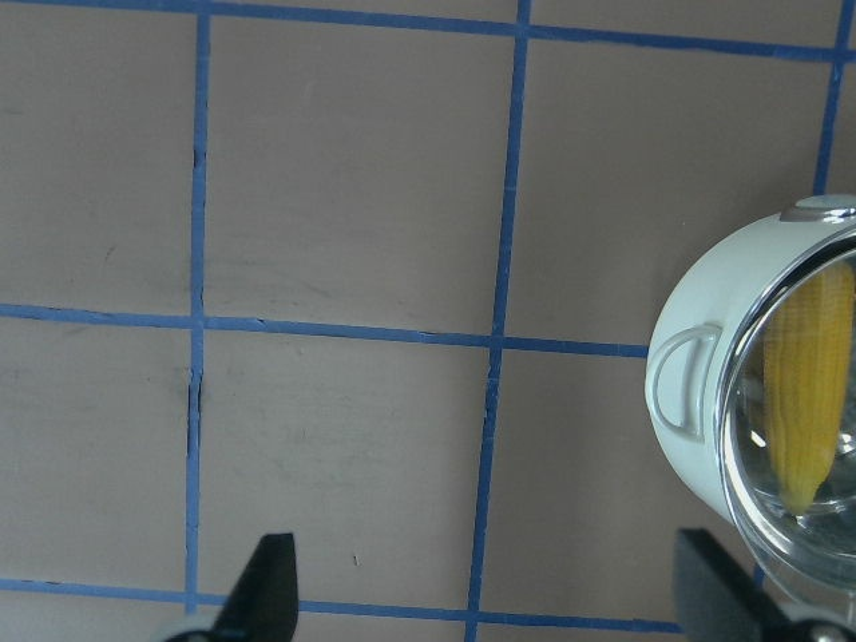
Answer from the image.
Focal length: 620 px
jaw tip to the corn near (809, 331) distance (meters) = 0.34
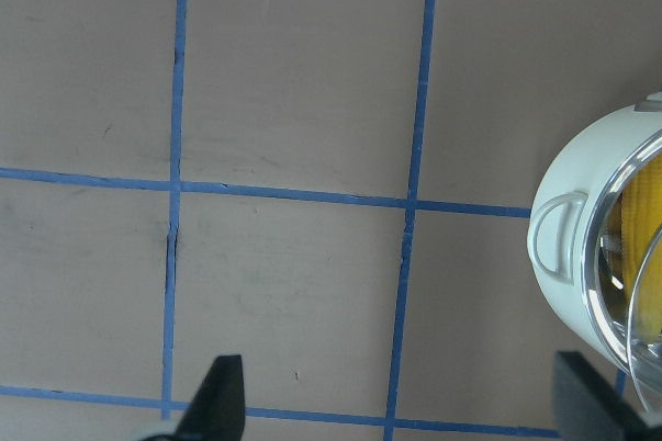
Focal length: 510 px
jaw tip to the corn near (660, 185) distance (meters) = 0.36
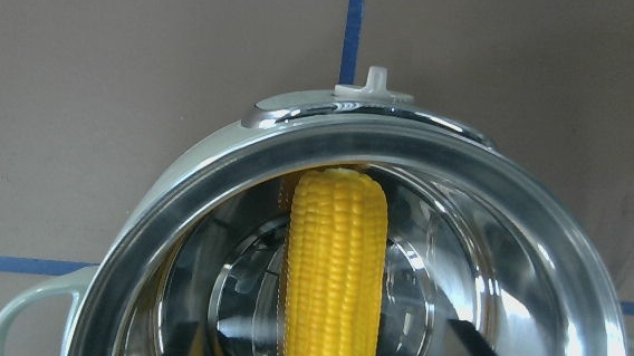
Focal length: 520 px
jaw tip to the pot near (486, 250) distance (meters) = 0.15
